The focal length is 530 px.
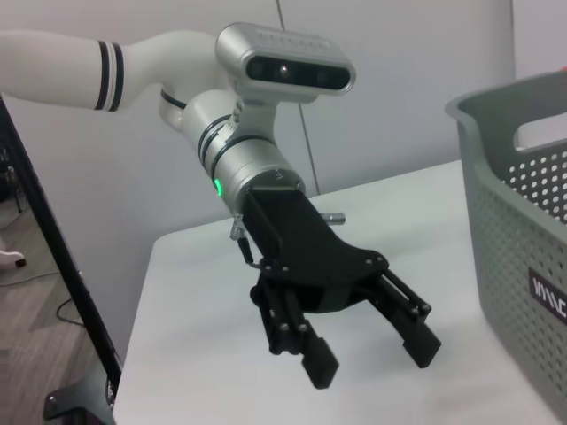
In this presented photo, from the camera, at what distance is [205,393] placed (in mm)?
475

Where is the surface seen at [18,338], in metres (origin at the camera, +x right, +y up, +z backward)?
(-1.041, -0.477, -2.083)

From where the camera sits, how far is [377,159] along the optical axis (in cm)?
85.6

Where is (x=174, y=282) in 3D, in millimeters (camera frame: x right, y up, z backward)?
(-145, -85, -678)

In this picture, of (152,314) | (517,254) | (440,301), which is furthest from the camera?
(152,314)

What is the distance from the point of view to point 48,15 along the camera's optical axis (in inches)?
28.03

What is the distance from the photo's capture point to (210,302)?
612 mm

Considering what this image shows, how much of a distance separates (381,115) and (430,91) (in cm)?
8.1

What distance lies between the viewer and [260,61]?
1.232ft

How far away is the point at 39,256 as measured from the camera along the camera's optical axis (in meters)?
2.791

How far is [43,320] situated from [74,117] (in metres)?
1.658

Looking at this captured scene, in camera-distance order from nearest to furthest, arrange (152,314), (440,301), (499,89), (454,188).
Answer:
(499,89), (440,301), (152,314), (454,188)

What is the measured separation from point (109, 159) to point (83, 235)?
132 millimetres

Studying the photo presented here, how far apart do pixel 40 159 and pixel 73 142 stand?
0.055m

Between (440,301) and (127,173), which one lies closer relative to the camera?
(440,301)

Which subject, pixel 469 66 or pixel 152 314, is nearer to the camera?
pixel 152 314

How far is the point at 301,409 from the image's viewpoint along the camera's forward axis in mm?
431

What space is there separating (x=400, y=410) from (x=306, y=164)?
0.494 m

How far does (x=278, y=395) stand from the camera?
0.452m

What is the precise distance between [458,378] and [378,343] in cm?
7.8

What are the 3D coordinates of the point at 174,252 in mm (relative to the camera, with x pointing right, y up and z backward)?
(-161, -53, -755)

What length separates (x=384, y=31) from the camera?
0.781 meters

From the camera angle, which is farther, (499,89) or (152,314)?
(152,314)
